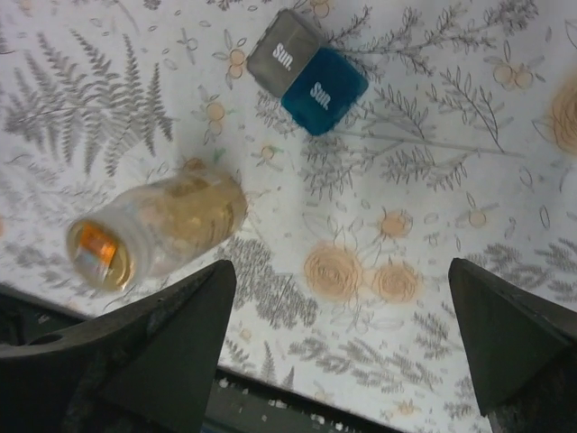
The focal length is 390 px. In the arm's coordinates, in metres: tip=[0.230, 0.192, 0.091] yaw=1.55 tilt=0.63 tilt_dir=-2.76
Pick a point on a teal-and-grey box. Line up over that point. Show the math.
Teal-and-grey box: at (307, 72)
Where the gripper would land: (386, 207)
Error right in the image: about -0.038 m
Error up in the image: about 0.076 m
Image right, in the arm's axes = (cos(yaw), sin(yaw)) = (cos(1.55), sin(1.55)) = (0.021, 1.000)
Image up, in the arm's axes = (-sin(yaw), cos(yaw)) = (-1.000, 0.021)
Move = error right * image right + error up * image up = -0.038 * (0.021, 1.000) + 0.076 * (-1.000, 0.021) = (-0.077, -0.036) m
New position = tip + move = (0.230, 0.192) + (-0.077, -0.036) = (0.153, 0.156) m
Distance to move = sqrt((-0.077)^2 + (-0.036)^2) = 0.085 m
Already lined up (within 0.02 m)? 0.085 >= 0.02, so no
